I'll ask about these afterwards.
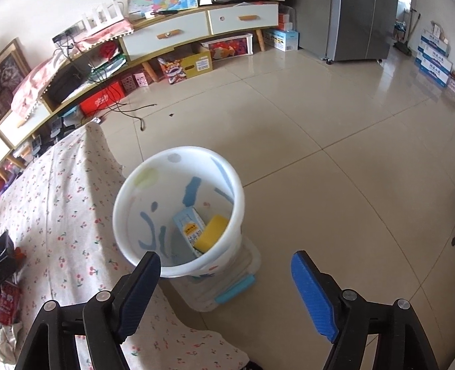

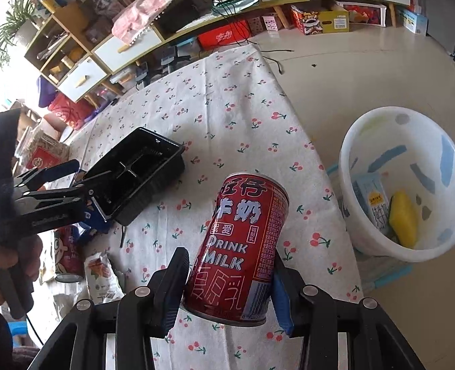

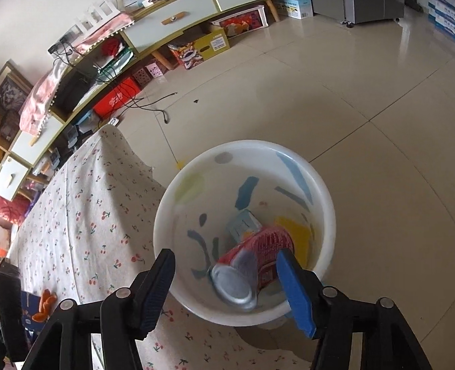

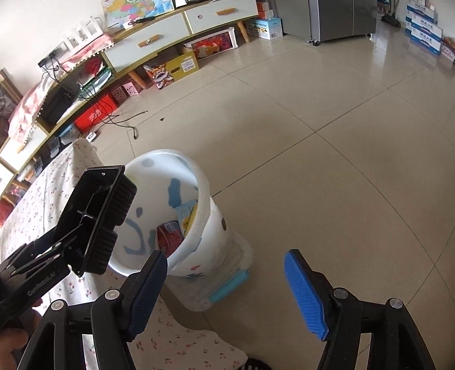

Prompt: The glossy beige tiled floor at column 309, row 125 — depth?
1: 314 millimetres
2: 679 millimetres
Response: 2

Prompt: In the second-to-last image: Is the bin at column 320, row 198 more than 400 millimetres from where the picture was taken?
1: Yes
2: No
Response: 2

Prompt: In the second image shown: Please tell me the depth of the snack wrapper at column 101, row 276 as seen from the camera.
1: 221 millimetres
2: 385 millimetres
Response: 1

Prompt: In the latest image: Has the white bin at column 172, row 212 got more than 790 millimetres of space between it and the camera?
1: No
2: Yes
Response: 1

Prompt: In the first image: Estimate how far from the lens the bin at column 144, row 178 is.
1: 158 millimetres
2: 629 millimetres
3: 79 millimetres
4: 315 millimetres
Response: 4

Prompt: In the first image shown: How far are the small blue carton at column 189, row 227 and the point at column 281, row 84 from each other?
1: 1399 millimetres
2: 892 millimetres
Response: 2

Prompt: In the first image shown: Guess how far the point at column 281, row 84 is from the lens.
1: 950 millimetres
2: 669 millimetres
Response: 1

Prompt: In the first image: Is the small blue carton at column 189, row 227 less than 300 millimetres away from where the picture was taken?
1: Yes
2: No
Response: 2

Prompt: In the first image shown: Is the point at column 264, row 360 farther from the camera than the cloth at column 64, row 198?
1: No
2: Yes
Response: 2

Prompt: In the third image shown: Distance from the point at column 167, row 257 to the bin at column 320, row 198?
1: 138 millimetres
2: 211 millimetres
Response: 1

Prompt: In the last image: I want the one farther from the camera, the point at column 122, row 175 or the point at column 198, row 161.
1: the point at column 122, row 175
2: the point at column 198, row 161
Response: 2

